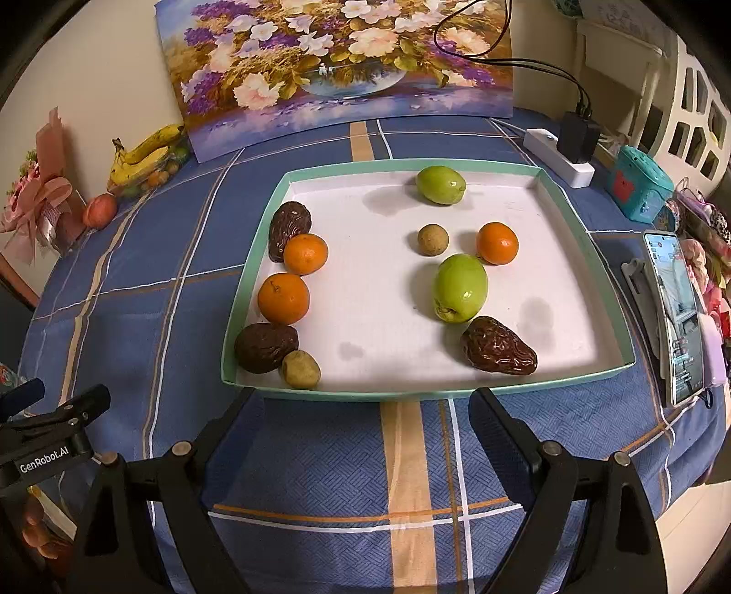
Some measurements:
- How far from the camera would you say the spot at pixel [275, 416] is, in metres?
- About 0.176m.
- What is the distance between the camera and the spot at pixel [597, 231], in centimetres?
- Depth: 22.1cm.
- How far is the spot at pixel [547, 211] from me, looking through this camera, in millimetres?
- The spot at pixel [547, 211] sits about 238mm away.
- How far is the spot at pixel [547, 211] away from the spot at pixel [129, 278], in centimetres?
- It comes to 51.2cm.
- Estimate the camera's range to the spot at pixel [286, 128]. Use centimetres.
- 38.5cm.
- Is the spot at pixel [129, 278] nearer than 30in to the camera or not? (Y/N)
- Y
